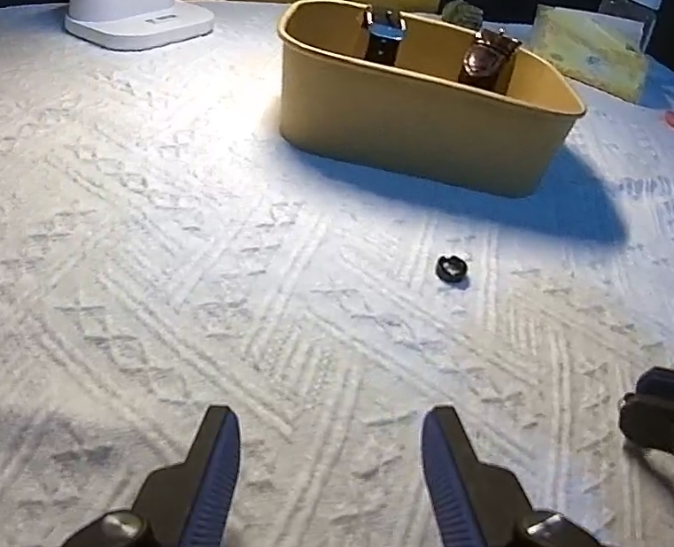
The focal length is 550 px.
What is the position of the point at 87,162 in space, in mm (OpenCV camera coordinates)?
(-115, -52, 230)

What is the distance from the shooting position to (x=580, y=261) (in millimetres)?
249

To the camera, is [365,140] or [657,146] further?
[657,146]

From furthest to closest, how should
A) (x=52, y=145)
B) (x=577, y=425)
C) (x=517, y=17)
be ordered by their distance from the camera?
(x=517, y=17) > (x=52, y=145) > (x=577, y=425)

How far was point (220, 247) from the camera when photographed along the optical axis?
205 millimetres

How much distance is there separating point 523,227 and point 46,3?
496 mm

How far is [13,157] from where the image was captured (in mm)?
222

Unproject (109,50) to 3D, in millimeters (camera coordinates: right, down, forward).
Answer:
(-158, -156, 334)

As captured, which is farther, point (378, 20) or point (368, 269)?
point (378, 20)

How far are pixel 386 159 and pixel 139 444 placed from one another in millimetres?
186

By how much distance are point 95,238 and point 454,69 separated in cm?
25.4

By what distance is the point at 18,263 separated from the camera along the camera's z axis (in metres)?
0.17

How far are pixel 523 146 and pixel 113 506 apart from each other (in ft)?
0.77

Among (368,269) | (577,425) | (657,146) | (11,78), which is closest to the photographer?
(577,425)

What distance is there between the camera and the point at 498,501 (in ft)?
0.28

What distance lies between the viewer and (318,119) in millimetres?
258

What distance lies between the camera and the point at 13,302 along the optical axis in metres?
0.16

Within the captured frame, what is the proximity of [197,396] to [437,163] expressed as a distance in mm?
173

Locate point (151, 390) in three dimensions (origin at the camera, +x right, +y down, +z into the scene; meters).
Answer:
(-0.055, 0.034, 0.151)

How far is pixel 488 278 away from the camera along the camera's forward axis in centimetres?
22.4

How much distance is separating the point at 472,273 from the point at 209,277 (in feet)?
0.35

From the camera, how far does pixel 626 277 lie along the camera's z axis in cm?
24.7

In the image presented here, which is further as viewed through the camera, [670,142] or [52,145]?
[670,142]
